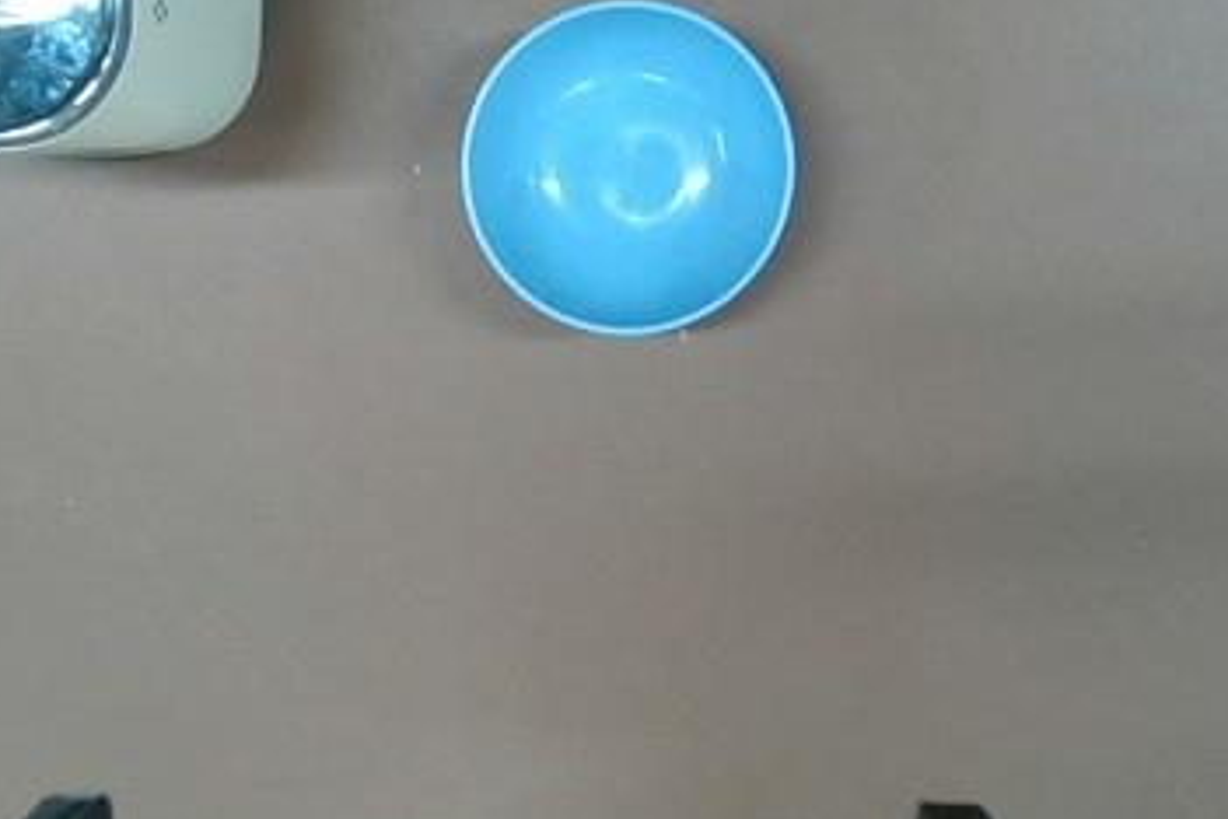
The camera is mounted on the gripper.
| the blue bowl at <631, 155> depth value | 58.5 centimeters. |
| the blue bowl at <631, 155>_width | 13.6 centimeters. |
